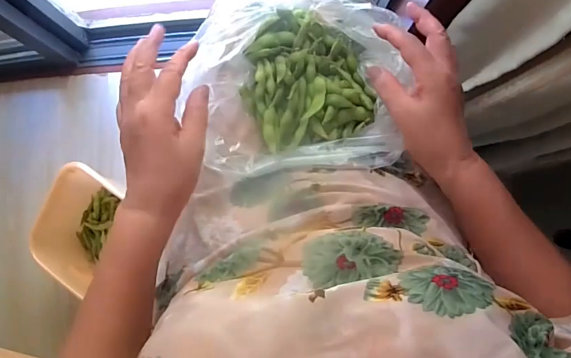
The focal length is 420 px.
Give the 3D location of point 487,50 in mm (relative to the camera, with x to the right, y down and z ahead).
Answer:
(250, -153, 457)

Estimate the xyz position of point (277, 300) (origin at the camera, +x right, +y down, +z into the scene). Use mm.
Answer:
(-5, 75, 254)

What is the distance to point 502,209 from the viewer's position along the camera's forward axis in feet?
1.06

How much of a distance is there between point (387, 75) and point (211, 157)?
178mm

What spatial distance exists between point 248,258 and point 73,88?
86.5cm

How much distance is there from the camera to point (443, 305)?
9.14 inches

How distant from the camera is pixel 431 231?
34.8cm

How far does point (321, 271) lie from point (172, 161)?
144mm

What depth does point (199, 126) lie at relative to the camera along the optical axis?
34.6 centimetres

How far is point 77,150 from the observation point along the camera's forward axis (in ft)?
3.12

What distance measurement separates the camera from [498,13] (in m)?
0.39

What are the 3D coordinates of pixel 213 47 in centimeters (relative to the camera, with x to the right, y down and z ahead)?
(-7.5, -13.4, 41.4)

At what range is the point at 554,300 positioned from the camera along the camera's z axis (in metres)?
0.31

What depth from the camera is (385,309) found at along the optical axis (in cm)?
23.9

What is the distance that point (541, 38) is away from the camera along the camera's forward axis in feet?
1.13
